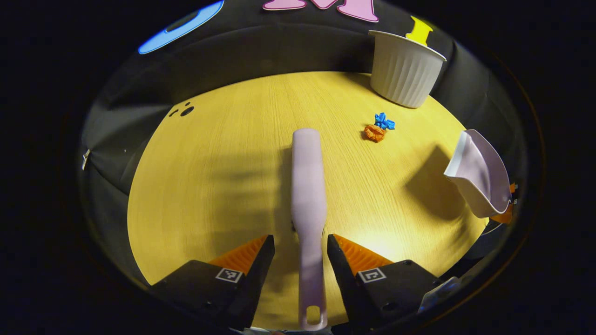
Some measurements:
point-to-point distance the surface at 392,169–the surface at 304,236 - 0.177 m
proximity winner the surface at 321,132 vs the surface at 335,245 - The surface at 335,245
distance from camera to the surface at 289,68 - 0.368 m
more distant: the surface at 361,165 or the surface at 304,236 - The surface at 361,165
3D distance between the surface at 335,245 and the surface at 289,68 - 0.513 m
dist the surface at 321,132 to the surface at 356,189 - 0.121 m
